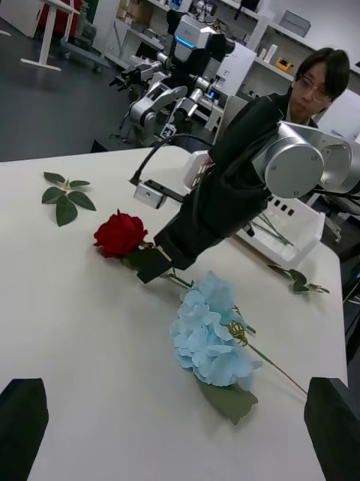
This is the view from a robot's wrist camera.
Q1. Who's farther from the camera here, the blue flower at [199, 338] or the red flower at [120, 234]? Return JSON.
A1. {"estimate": "red flower"}

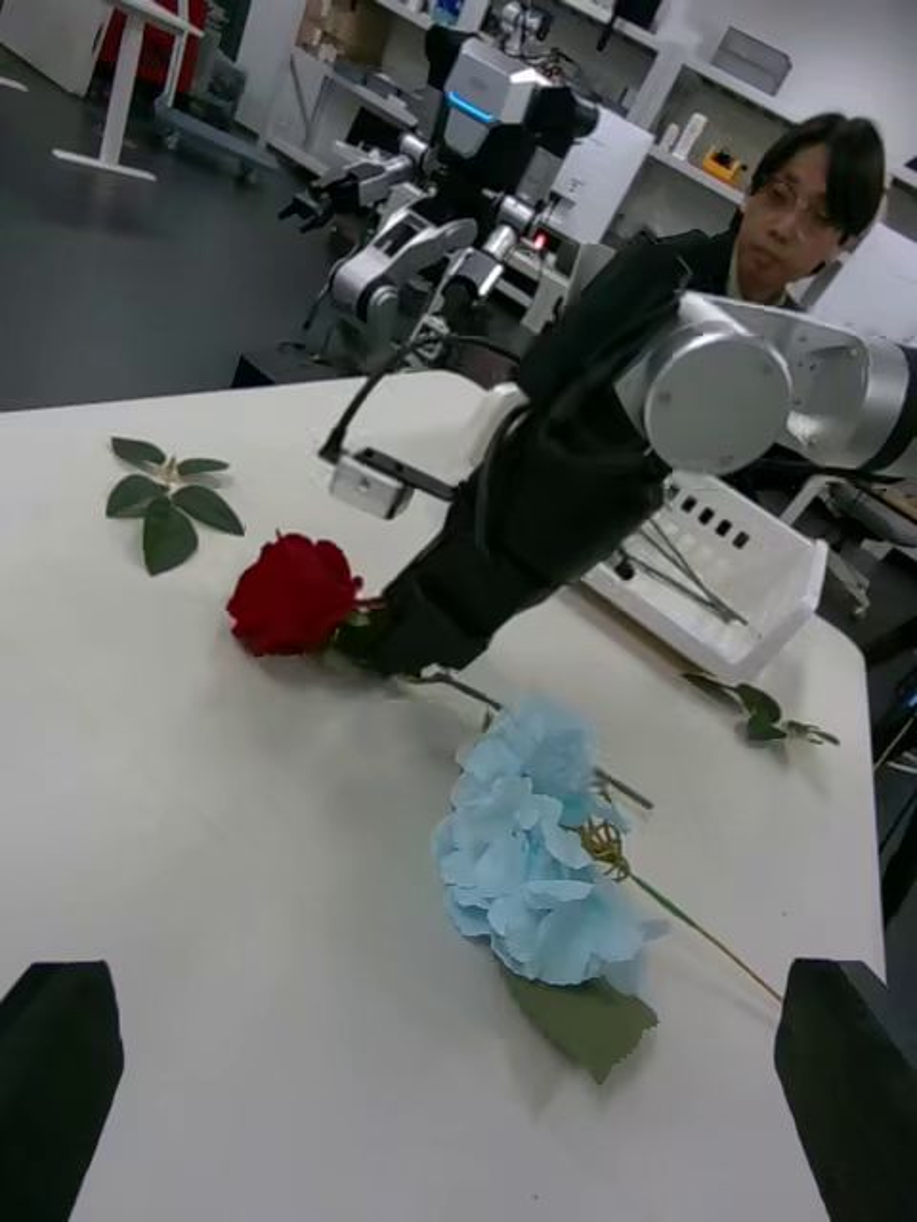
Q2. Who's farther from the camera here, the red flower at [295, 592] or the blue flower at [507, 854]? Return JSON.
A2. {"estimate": "red flower"}

